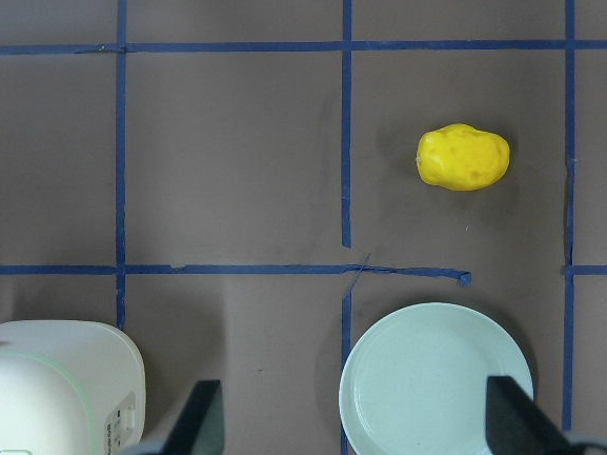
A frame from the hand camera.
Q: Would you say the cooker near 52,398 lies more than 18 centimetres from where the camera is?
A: Yep
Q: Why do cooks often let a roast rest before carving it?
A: Resting helps the meat keep more of its juices when it is cut.
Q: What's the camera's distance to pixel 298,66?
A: 51.8 centimetres
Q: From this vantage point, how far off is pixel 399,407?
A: 52.0 centimetres
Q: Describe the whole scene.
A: A grey surface is marked into a grid with strips of blue tape. A lumpy yellow object sits at the upper right, a pale green plate is at the lower right, and part of a rounded white appliance shows at the lower left. Two dark gripper fingers are visible along the bottom edge.
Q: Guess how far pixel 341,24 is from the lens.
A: 51.4 centimetres
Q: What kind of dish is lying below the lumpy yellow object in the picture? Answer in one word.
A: Plate
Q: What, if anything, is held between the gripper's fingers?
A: Nothing is being held
